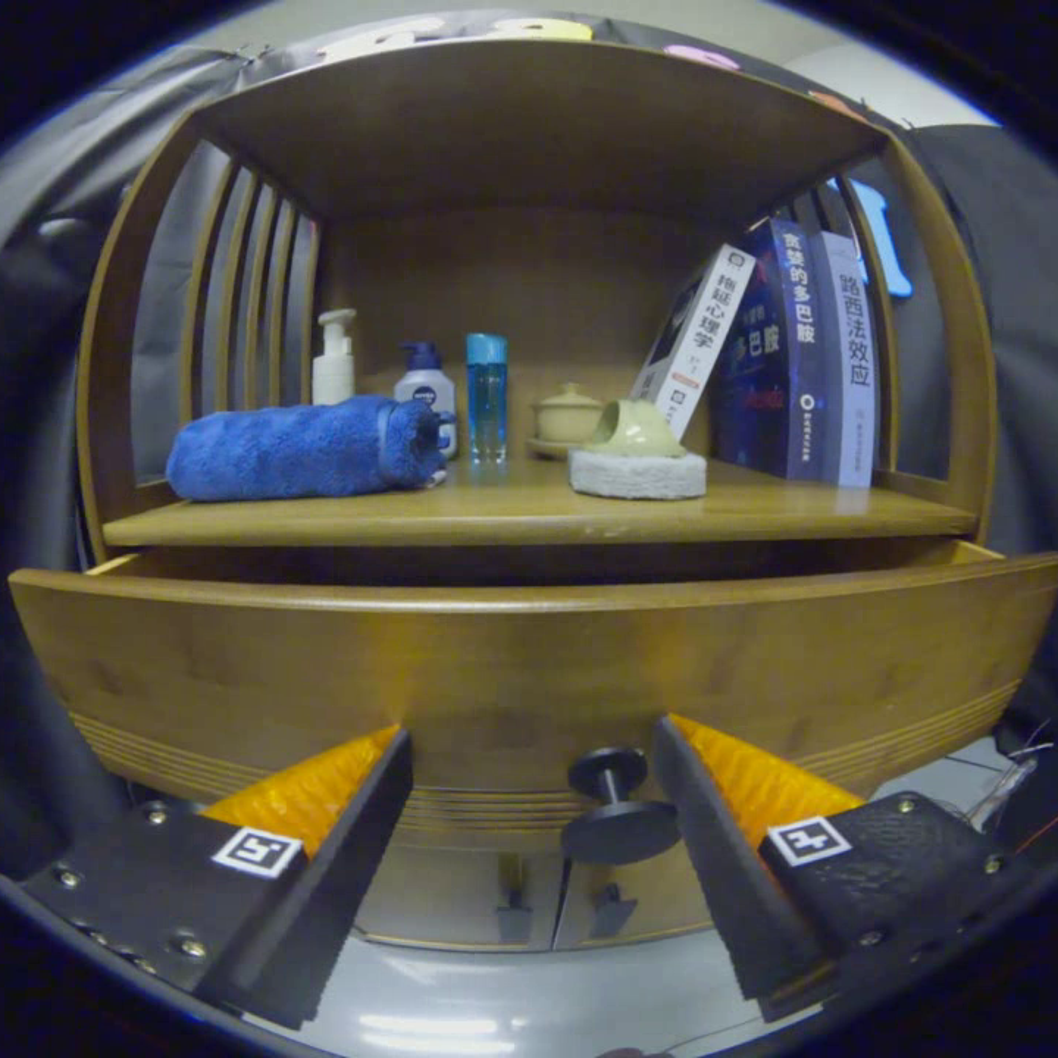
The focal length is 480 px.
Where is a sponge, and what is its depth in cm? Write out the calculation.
Location: (616, 475)
Endpoints: (570, 473), (704, 477)
Span in pixels = √((704 - 570)² + (477 - 473)²) = 134 px
Physical span ≈ 7.2 cm
Depth = focal length · physical span / span in pixels = 480 · 7.2 / 134 = 25.8 cm
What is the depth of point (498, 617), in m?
0.131
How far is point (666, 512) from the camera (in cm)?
21.8
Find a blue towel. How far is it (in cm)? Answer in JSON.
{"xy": [309, 450], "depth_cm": 23.8}
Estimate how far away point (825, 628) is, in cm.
13.7
